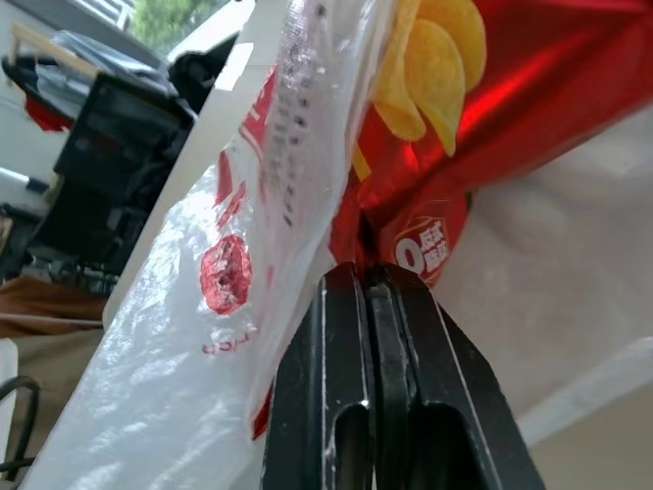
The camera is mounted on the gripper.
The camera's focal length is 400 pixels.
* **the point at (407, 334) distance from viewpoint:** 6.6 centimeters
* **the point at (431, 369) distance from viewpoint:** 6.0 centimeters
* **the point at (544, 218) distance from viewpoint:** 13.6 centimeters
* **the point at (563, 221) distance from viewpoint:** 13.1 centimeters
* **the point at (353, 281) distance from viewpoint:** 7.7 centimeters
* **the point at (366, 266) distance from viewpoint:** 9.5 centimeters
